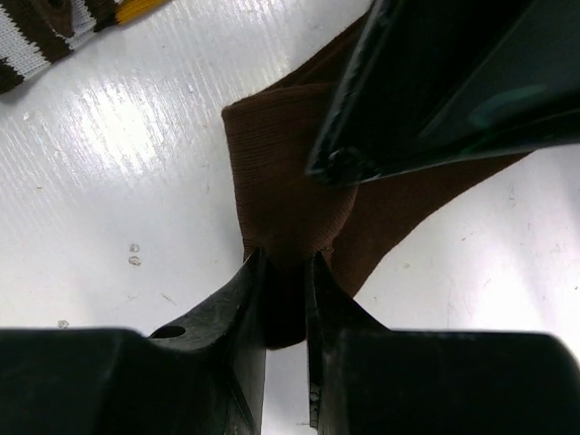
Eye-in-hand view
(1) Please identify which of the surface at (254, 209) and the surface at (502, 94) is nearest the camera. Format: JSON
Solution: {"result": "surface at (502, 94)"}
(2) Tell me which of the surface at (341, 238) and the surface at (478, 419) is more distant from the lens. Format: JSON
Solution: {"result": "surface at (341, 238)"}
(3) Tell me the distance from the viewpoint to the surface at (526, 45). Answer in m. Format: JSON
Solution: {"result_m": 0.083}
